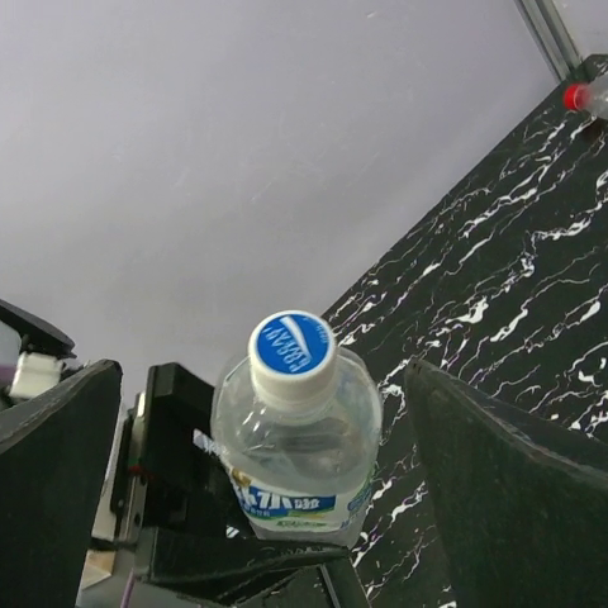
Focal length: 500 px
> Suppose the red cap located at x=574, y=100 is dragged straight away from the blue-white-labelled bottle located at x=298, y=402. Which way does it move in the camera's view, left or right?
A) left
B) right
B) right
> Measuring in pixels up from the bottom edge of the photo, is the red cap located at x=574, y=100 at a lesser height than the blue-white-labelled bottle located at x=298, y=402?
A) no
B) yes
A) no
> Which of the blue-white label located at x=295, y=341 or the red cap located at x=574, y=100 survives longer if the picture is cropped downward from its top?
A) the blue-white label
B) the red cap
A) the blue-white label
> Using a heat-style depth colormap where near is light and far is dark, would the blue-white label located at x=295, y=341 or the red cap located at x=574, y=100 be the lighter patch? Choose the red cap located at x=574, y=100 or the blue-white label located at x=295, y=341.
A) the red cap
B) the blue-white label
B) the blue-white label
> After a 90-degree clockwise rotation of the image, is the red cap located at x=574, y=100 positioned above or below the blue-white-labelled bottle located at x=298, y=402?
A) below
B) above
A) below
